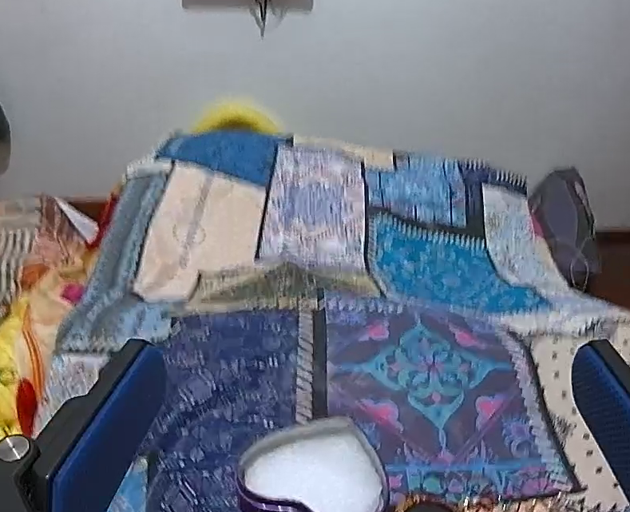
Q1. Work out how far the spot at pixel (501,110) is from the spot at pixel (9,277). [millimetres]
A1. 1588 mm.

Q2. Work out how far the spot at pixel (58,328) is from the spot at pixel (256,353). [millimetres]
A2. 290 mm.

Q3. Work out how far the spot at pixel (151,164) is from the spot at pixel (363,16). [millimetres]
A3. 970 mm.

